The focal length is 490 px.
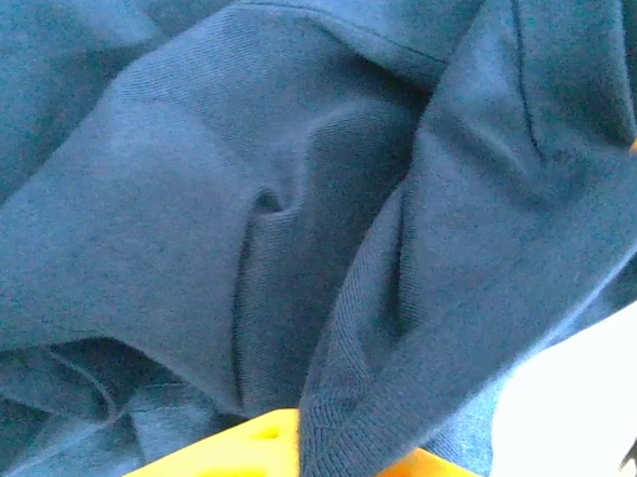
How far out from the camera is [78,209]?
4.07 inches

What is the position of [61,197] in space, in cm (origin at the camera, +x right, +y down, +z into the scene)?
(-5.6, -0.9, 10.5)

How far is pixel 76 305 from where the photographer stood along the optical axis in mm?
99

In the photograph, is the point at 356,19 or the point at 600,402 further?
the point at 600,402

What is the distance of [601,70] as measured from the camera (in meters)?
0.130

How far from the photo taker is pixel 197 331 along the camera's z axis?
105mm

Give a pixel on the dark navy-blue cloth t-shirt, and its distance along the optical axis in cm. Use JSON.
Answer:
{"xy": [201, 204], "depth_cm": 10.9}

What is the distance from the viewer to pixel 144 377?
0.394 feet

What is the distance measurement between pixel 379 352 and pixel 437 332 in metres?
0.012

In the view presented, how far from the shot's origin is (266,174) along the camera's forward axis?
0.411ft

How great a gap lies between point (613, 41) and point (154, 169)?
0.118 m

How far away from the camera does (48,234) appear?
102 mm

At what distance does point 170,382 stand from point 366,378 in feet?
0.198

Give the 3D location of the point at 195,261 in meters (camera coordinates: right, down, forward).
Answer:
(-0.027, 0.005, 0.106)

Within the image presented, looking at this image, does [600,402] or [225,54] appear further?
[600,402]

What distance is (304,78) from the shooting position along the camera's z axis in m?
0.145

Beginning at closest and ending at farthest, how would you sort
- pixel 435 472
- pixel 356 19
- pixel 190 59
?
pixel 435 472
pixel 190 59
pixel 356 19

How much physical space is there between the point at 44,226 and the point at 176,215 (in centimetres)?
2.8
